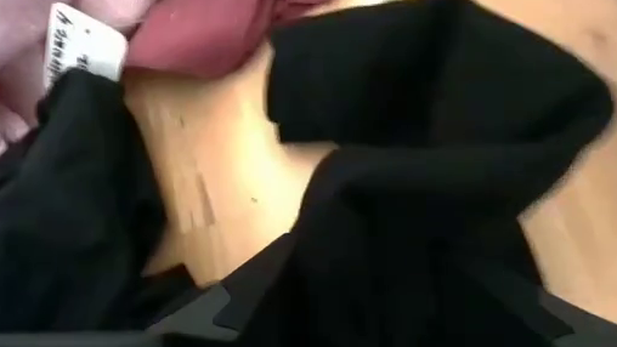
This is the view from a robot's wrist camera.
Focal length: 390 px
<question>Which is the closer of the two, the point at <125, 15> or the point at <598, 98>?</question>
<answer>The closer one is the point at <598, 98>.</answer>
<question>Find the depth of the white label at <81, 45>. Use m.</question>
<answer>0.203m.</answer>
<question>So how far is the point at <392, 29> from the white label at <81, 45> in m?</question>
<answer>0.156m or so.</answer>
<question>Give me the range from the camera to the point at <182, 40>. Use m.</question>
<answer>Looks like 0.201m.</answer>
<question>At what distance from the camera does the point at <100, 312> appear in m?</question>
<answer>0.141m from the camera.</answer>
